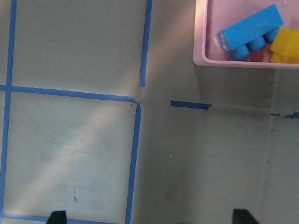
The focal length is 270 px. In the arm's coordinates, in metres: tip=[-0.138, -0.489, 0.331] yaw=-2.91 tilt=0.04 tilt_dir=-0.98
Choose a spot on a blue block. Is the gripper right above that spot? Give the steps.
Blue block: pixel (250, 28)
Where the gripper would land: (139, 134)
Error right in the picture ≈ 0.186 m
Error up in the picture ≈ 0.183 m
Picture right, in the arm's axes = (cos(yaw), sin(yaw)) = (cos(-2.91), sin(-2.91)) = (-0.973, -0.230)
Picture up, in the arm's axes = (-sin(yaw), cos(yaw)) = (0.230, -0.973)
Move = error right * picture right + error up * picture up = 0.186 * (-0.973, -0.230) + 0.183 * (0.230, -0.973) = (-0.139, -0.221) m
Goal = tip + move = (-0.138, -0.489) + (-0.139, -0.221) = (-0.277, -0.710) m
Distance to move = sqrt((-0.139)^2 + (-0.221)^2) = 0.261 m
Lined up (within 0.02 m)? 0.261 >= 0.02, so no
